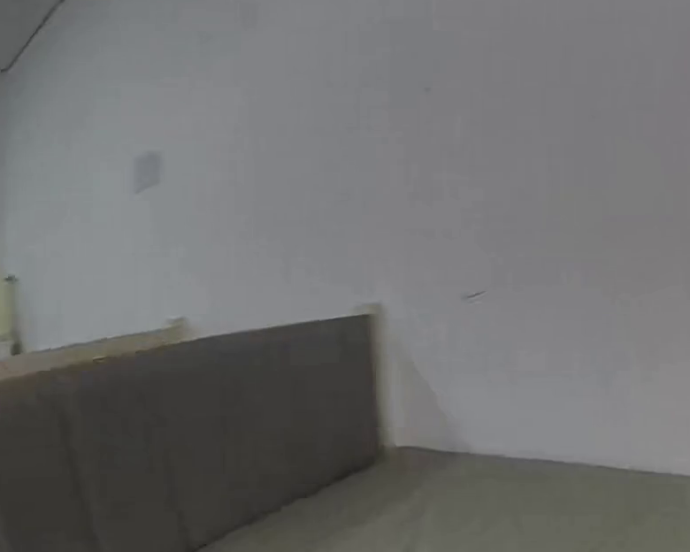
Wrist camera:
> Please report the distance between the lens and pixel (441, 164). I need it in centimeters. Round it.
121 cm, roughly.
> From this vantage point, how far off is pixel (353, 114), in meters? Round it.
About 1.38 m from the camera.
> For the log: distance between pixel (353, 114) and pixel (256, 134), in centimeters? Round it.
Close to 38 cm.
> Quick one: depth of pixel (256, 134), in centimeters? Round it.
The camera is 162 cm from pixel (256, 134).
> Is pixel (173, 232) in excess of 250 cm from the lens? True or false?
false
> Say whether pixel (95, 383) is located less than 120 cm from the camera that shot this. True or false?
true
